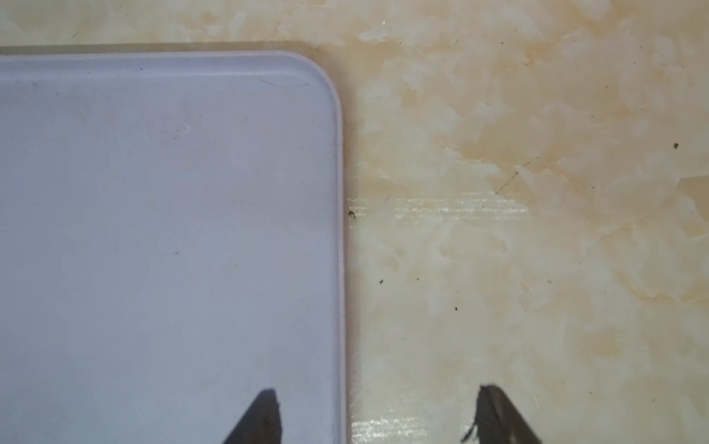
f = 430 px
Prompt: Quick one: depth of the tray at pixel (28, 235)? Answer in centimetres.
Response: Approx. 24.4 centimetres.

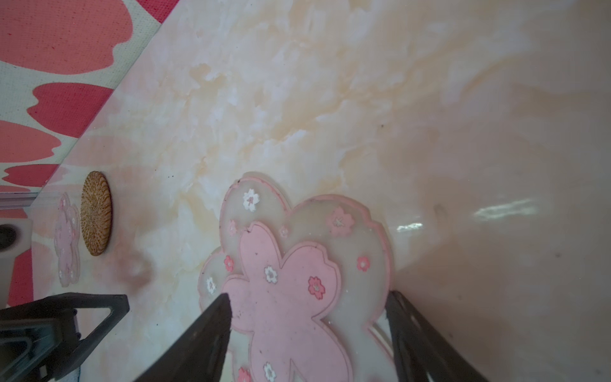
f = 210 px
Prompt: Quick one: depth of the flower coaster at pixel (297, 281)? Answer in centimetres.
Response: Approx. 12.5 centimetres.

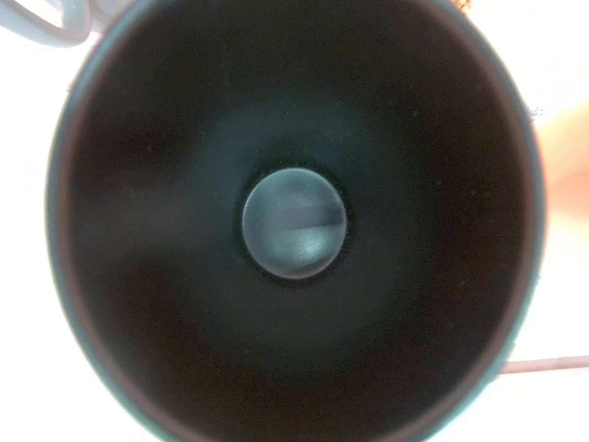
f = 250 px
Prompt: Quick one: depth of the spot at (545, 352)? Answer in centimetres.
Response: Approx. 15.4 centimetres.

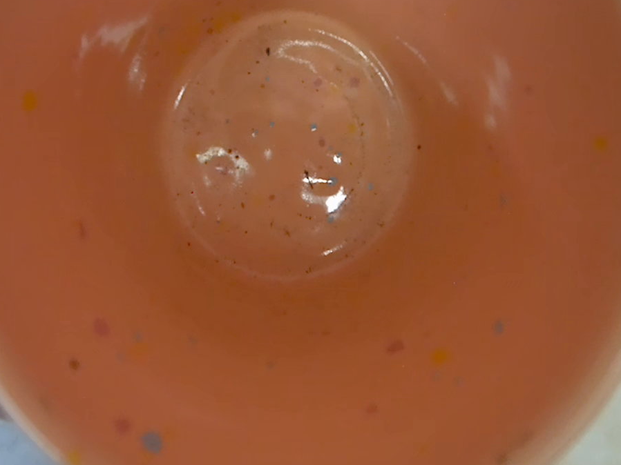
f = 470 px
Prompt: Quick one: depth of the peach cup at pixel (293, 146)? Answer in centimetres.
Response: Approx. 12.8 centimetres.

